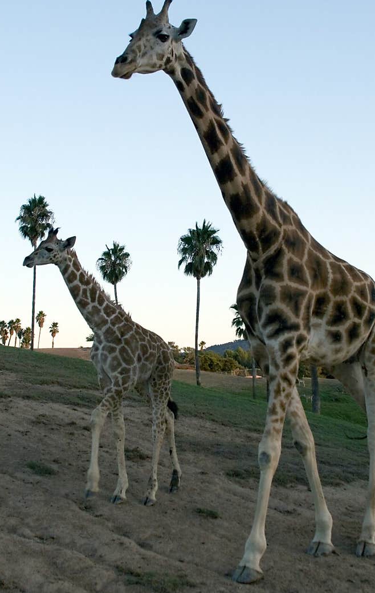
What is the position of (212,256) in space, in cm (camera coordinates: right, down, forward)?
(217, -343, 5430)

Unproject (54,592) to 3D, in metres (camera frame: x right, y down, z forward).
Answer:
(-1.18, 2.64, 5.81)

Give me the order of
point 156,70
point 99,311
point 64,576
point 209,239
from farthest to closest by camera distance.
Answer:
point 209,239 → point 99,311 → point 156,70 → point 64,576

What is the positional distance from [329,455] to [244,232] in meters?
9.69

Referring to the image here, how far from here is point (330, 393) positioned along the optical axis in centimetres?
5390

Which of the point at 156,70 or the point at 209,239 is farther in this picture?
the point at 209,239

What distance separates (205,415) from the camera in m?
19.7

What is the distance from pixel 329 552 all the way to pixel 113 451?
6.05m

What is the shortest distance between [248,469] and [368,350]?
438 cm

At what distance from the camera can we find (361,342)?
28.7 feet

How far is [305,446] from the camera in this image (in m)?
8.03

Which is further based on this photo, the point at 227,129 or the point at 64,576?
the point at 227,129

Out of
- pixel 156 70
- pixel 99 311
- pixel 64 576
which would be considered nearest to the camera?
pixel 64 576

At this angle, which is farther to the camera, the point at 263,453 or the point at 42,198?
the point at 42,198

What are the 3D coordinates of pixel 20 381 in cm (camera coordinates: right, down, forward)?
(-508, 259, 1966)

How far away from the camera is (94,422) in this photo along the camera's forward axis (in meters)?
9.87

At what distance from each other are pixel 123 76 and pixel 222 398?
21872 millimetres

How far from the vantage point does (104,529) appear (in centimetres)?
784

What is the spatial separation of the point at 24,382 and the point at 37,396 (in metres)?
2.75

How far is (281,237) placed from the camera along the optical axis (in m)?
7.99

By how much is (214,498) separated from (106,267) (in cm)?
4977

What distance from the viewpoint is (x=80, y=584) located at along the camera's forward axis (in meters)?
6.06

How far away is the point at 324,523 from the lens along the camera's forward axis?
25.5 feet
